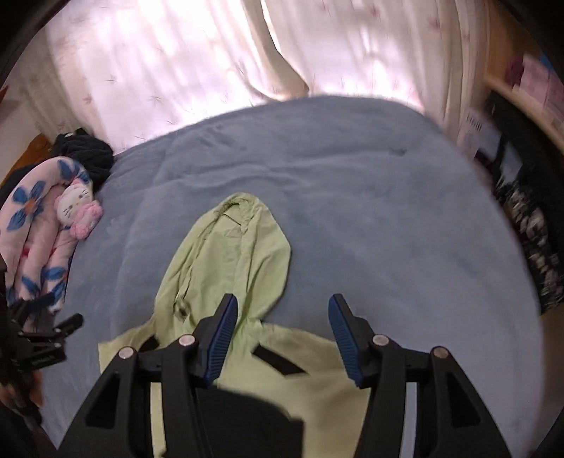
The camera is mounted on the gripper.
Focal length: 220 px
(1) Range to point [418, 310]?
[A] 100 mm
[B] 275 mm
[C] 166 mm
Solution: B
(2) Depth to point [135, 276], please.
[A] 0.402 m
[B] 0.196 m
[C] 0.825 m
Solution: A
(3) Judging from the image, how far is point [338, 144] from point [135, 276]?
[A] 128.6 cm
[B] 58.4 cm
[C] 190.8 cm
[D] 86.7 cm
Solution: B
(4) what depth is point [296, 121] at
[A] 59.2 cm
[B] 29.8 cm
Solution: A
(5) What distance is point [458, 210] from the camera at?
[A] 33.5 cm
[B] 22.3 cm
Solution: A
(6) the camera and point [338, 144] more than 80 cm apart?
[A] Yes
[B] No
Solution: B
